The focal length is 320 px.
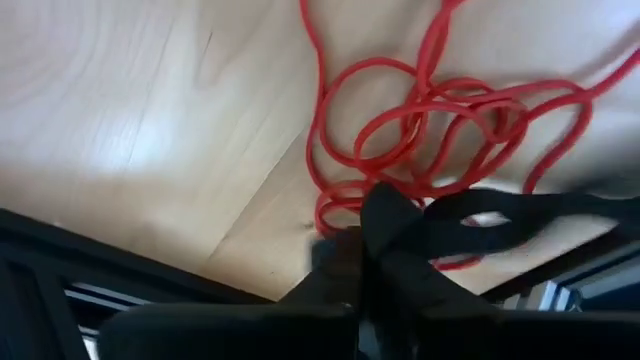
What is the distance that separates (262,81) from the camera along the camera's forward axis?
99mm

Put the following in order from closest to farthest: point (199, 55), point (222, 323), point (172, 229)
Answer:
point (222, 323), point (199, 55), point (172, 229)

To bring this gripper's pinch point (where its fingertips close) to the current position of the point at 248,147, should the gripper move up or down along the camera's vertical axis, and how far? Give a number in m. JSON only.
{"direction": "up", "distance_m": 0.032}

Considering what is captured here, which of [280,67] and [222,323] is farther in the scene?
[280,67]

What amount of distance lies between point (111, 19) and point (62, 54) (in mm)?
22

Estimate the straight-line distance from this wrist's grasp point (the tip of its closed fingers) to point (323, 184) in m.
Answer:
0.026

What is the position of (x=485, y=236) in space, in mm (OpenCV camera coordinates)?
(61, 20, 121)

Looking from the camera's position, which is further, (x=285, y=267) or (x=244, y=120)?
(x=285, y=267)

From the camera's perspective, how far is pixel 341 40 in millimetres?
89

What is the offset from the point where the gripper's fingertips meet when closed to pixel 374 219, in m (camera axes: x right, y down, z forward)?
(0.006, -0.008, -0.009)

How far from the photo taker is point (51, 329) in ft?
0.441

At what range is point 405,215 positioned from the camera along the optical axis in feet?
0.326

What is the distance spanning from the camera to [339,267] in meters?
0.074

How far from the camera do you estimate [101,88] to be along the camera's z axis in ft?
0.335

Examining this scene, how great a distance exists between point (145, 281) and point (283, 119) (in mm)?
117

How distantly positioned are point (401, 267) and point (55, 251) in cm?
15.9

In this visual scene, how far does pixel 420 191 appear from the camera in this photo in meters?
0.120

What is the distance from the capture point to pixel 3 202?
0.470 ft

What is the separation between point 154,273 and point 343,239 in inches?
4.69

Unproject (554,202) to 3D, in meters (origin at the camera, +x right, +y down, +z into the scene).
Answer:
(0.086, 0.007, 0.119)

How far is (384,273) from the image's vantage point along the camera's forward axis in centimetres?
7.1

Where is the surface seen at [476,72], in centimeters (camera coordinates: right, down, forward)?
(4.5, -3.2, 9.4)

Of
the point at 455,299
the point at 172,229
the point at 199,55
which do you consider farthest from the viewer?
the point at 172,229

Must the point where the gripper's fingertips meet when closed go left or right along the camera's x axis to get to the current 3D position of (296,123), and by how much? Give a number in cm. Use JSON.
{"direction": "left", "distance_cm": 1.9}

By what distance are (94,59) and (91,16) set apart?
0.51 inches

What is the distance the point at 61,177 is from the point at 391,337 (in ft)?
0.464
